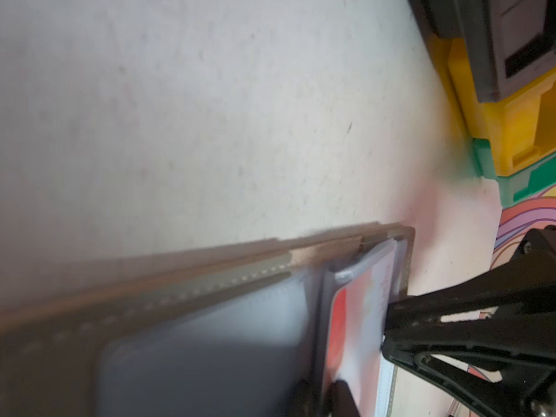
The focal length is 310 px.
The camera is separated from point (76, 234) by 4.8cm.
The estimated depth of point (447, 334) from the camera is 11.3cm.
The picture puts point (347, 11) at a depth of 8.2cm.
